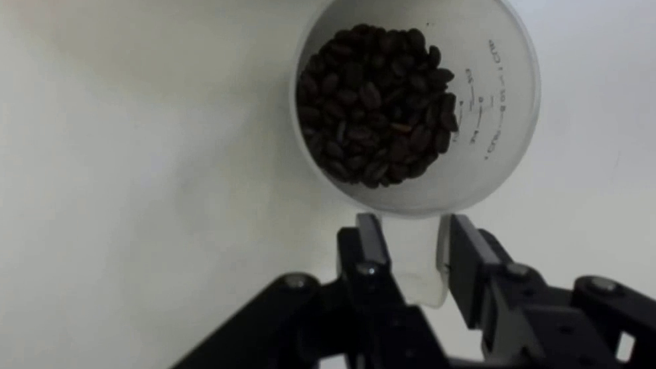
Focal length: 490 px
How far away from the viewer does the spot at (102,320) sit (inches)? 9.8 in.
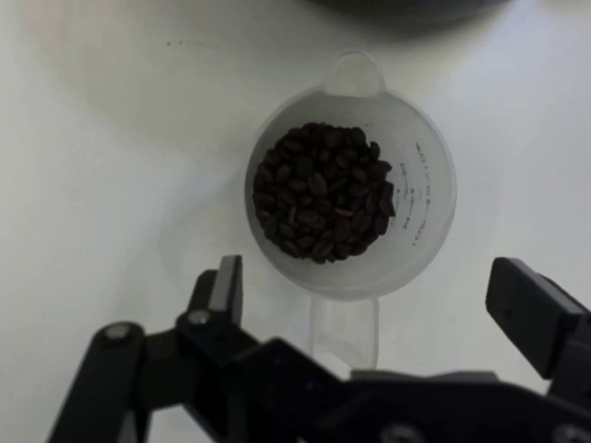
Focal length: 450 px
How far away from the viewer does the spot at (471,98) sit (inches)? 10.7 in.
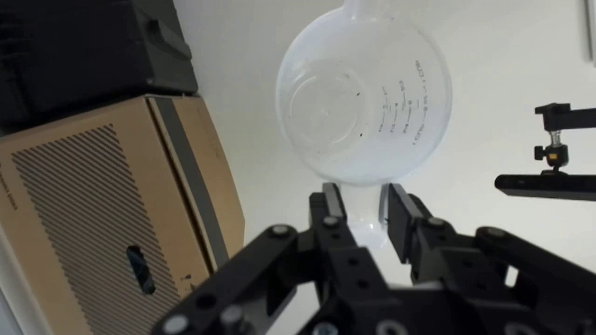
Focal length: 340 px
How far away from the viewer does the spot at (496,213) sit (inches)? 42.8 in.
